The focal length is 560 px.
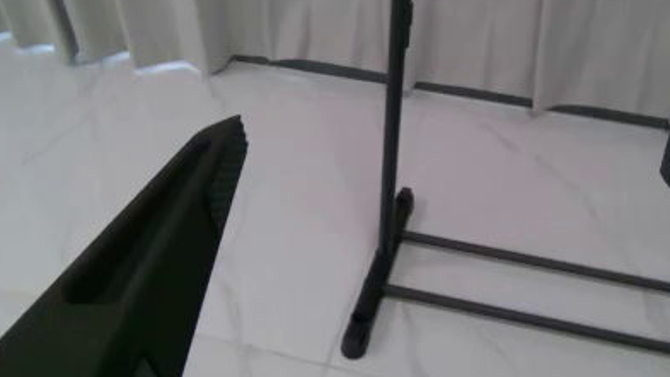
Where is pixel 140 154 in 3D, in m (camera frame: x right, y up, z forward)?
(-0.436, 0.081, 1.336)

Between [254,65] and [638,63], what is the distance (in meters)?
1.082

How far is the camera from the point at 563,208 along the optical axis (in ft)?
3.838

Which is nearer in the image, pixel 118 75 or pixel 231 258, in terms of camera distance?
pixel 231 258

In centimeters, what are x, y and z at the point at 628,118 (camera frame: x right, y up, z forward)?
(80.6, 18.9, 142.4)

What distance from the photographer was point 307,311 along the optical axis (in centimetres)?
98.3

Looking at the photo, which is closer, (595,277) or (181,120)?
(595,277)

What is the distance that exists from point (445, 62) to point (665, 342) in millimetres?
908

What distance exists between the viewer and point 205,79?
1610mm

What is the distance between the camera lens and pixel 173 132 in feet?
4.594

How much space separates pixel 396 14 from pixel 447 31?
0.840m

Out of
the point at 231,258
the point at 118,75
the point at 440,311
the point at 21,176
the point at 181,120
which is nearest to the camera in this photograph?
the point at 440,311

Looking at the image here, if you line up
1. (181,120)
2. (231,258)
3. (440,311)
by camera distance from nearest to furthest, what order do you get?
(440,311), (231,258), (181,120)

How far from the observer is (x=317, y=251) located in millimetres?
1092

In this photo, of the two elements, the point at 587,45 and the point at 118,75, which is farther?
the point at 118,75

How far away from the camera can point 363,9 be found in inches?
59.26

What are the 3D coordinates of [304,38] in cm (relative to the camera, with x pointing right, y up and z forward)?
(-8.5, 43.9, 162.3)

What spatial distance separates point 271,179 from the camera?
4.140 ft

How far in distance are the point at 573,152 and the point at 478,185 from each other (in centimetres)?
29.7

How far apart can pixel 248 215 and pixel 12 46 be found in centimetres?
106.0

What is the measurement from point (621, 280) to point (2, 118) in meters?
1.449

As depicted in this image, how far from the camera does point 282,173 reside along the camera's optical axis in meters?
1.284

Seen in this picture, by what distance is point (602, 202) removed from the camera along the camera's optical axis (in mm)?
1187
